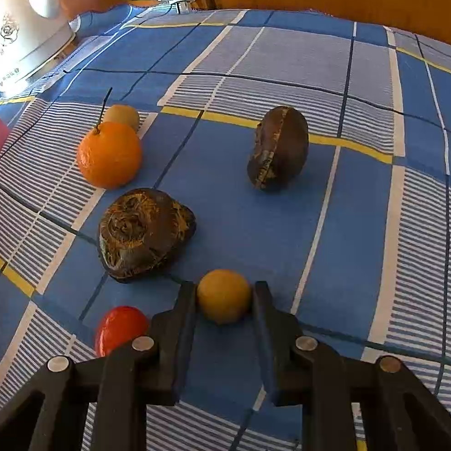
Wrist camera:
### With y measured upward from the image's bottom edge, is the y of the white electric kettle at (14, 38) less than the y of the small yellow fruit at (224, 295)?
no

### If the stemmed mandarin at (109, 153) and the small yellow fruit at (224, 295) traded places in a tray, with the stemmed mandarin at (109, 153) moving to where the small yellow fruit at (224, 295) is, which way in the image would the stemmed mandarin at (109, 153) move, right or left?
right

### Panning which way, right or left, would carry the red tomato at (119, 328) out of view before it ever reaches the centre?
right

### Suppose the small yellow fruit at (224, 295) and the red tomato at (119, 328) swapped positions. From the camera's view, which side of the small yellow fruit at (224, 295) would the red tomato at (119, 328) sit on, left or right?
right

### After a vertical flip of this frame, where would the white electric kettle at (14, 38) appear: left or right?
left

### In image coordinates where x increases rightward, what sign, positive or negative, does the horizontal displacement from the white electric kettle at (14, 38) to the stemmed mandarin at (109, 153) have?
positive

